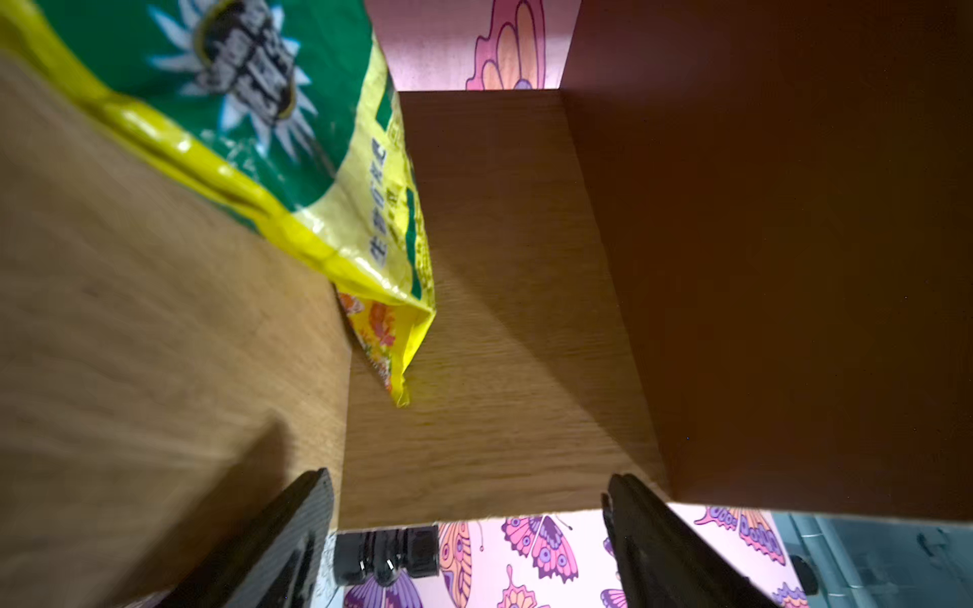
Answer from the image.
Input: For alignment with the yellow fertilizer bag at 248,96, what lateral step should the arm take in centimeters?
Output: Left by 3.9 cm.
Input: Give me the range from the camera to the yellow fertilizer bag at 248,96. Answer in centimeters.
Output: 6.0 cm.
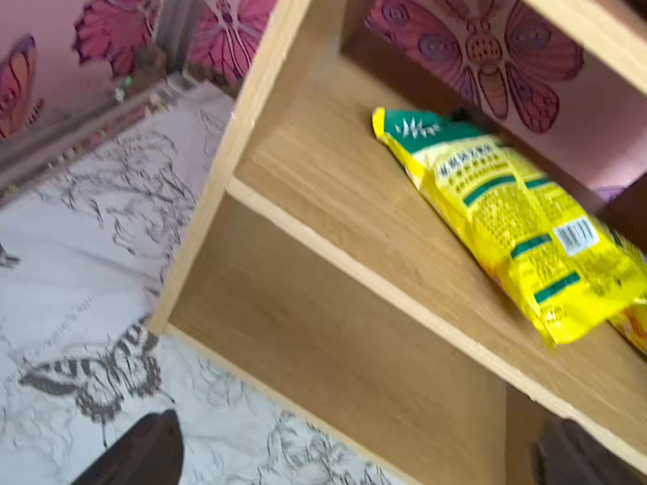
Input: For alignment with the yellow packet at 572,273, what lateral step should the arm take in centimeters?
Output: Right by 12.2 cm.
Input: Give me the range from the camera to the yellow packet at 572,273. Answer in centimeters.
Output: 26.2 cm.
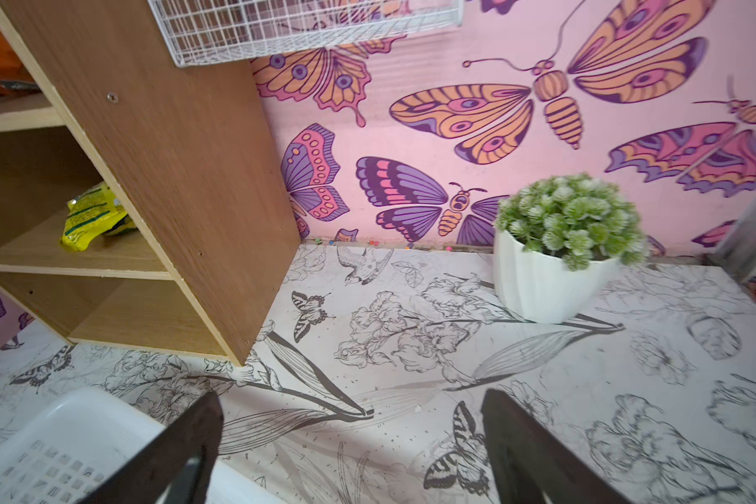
Input: For alignment with the yellow packet at 96,209, what lateral step should the arm take in centimeters?
Output: Left by 30.7 cm.
Input: Give me the range from the camera to the yellow packet at 96,209. Answer in centimeters.
Output: 33.4 cm.
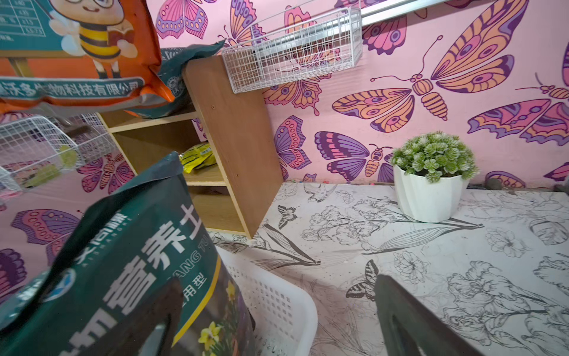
Input: For alignment with the bag at 139,241, what lateral step should the arm take in centimeters?
Output: Left by 12.0 cm.
Input: Give me the range from the camera to the bag at 139,241. Answer in centimeters.
Output: 16.9 cm.
